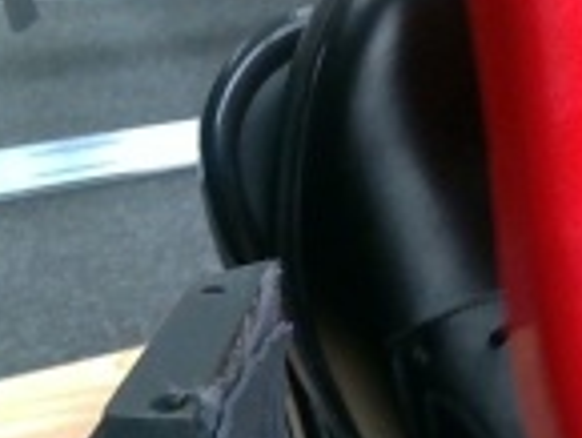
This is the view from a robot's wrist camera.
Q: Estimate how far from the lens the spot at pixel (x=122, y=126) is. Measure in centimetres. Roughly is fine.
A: 145
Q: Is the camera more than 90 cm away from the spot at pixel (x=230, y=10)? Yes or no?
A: Yes.
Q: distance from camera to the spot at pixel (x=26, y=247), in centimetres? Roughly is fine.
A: 130
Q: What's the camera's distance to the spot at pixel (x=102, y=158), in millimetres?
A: 1408
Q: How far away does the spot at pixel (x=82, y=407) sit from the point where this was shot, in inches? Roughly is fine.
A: 19
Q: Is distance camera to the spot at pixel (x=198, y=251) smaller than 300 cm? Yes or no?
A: Yes.
